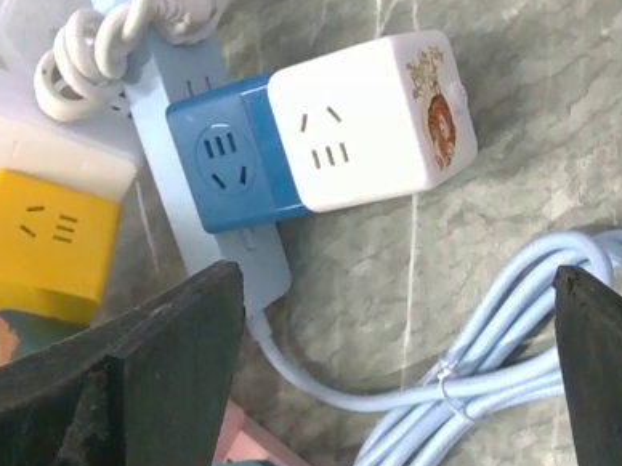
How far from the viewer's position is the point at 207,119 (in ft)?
0.942

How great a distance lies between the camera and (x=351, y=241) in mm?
340

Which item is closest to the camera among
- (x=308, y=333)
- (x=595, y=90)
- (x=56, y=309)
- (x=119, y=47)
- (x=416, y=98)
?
(x=416, y=98)

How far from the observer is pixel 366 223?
0.334 metres

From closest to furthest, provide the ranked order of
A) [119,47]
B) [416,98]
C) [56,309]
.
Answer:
[416,98] < [119,47] < [56,309]

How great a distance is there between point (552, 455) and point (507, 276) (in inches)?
3.08

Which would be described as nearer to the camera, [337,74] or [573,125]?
[337,74]

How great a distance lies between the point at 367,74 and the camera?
0.237m

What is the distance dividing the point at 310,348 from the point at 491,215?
0.124 meters

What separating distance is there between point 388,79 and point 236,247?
124mm

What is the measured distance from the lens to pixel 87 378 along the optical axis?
89mm

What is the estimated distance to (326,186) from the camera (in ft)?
0.859

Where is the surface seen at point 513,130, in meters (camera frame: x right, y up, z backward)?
(0.085, 0.043, -0.281)

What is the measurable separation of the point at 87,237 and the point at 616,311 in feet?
0.902

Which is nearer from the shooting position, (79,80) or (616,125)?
(616,125)

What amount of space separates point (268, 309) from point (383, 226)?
0.087m

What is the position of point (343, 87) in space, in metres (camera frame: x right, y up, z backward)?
(0.012, 0.051, -0.244)

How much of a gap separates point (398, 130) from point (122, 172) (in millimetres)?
156

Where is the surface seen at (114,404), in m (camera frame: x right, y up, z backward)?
(-0.024, -0.021, -0.094)

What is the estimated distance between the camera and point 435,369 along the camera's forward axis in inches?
11.63

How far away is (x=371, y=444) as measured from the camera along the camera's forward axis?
0.315 meters

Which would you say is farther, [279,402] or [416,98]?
[279,402]

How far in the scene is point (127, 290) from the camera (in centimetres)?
45.6
